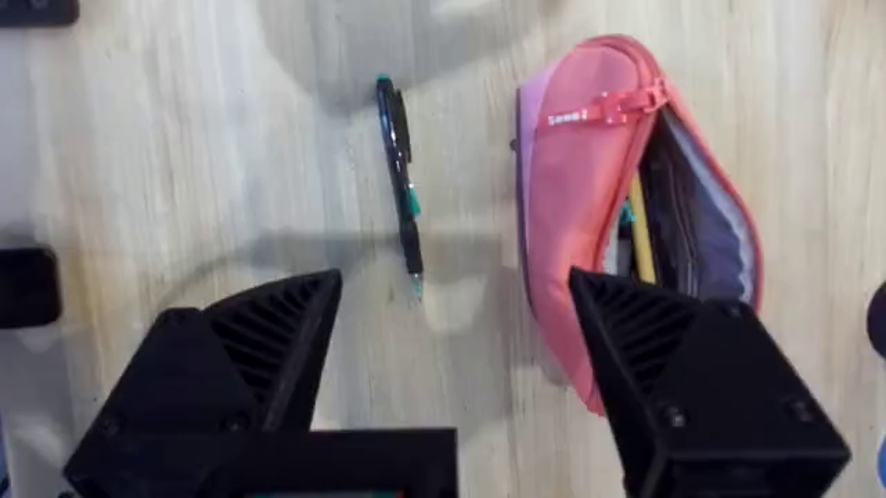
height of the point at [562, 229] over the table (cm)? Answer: The point at [562, 229] is 5.9 cm above the table.
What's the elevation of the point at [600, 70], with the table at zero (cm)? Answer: The point at [600, 70] is 6.5 cm above the table.
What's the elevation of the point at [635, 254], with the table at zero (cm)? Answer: Measured up from the table, the point at [635, 254] is at 3.1 cm.
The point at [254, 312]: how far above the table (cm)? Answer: The point at [254, 312] is 21.0 cm above the table.
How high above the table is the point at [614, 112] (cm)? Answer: Relative to the table, the height of the point at [614, 112] is 8.7 cm.
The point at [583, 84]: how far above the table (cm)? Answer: Measured up from the table, the point at [583, 84] is at 5.7 cm.
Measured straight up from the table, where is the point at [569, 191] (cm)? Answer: The point at [569, 191] is 6.0 cm above the table.
